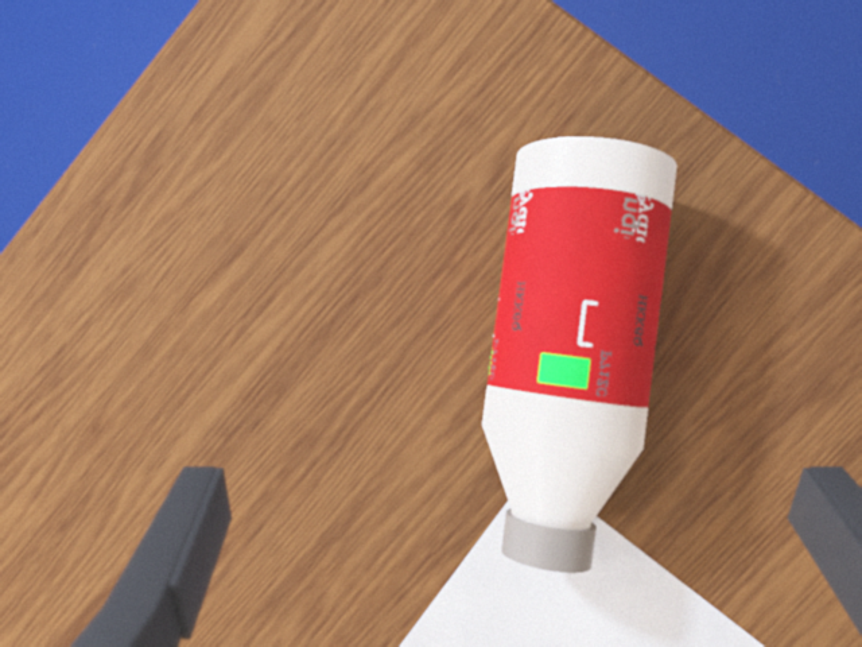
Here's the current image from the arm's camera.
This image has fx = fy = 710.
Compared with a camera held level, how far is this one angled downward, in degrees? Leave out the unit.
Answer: 76
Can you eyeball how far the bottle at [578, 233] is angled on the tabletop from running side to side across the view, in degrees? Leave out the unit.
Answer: 82
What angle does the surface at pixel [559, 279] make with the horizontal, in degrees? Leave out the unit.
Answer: 11
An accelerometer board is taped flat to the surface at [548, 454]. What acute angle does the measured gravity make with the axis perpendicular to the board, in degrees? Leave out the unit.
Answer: 27
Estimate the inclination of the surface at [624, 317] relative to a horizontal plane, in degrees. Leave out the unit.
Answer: 35
